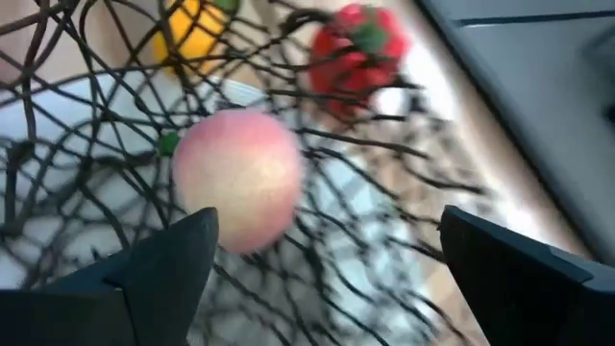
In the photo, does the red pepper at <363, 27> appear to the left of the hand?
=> no
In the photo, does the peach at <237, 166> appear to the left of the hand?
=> yes
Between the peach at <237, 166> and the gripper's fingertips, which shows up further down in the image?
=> the gripper's fingertips
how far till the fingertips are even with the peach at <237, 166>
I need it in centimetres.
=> 4.6 cm
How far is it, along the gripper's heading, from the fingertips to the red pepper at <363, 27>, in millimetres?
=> 167 mm
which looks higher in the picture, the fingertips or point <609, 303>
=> the fingertips
